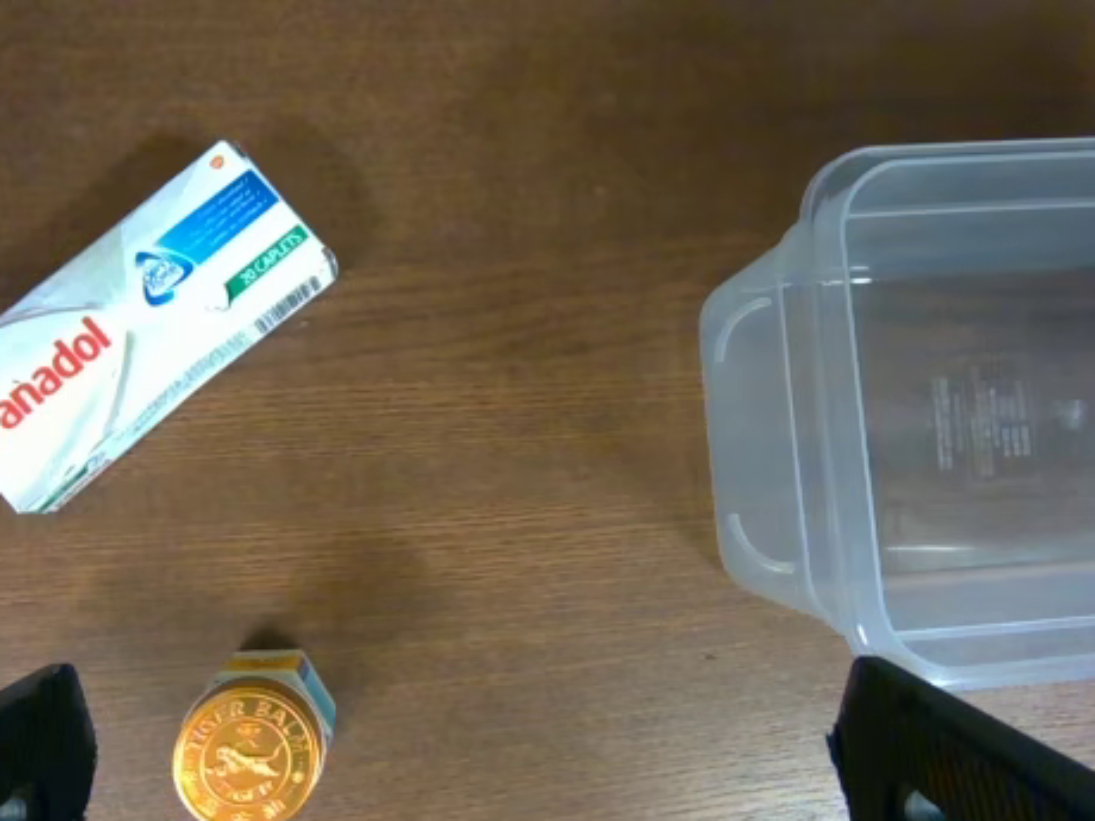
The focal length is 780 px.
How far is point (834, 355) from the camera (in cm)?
18.1
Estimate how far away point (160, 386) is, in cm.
23.5
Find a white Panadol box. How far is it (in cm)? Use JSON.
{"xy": [58, 384], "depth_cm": 22.7}
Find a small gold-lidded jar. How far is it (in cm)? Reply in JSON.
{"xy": [255, 738], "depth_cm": 20.4}
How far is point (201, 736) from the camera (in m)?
0.204
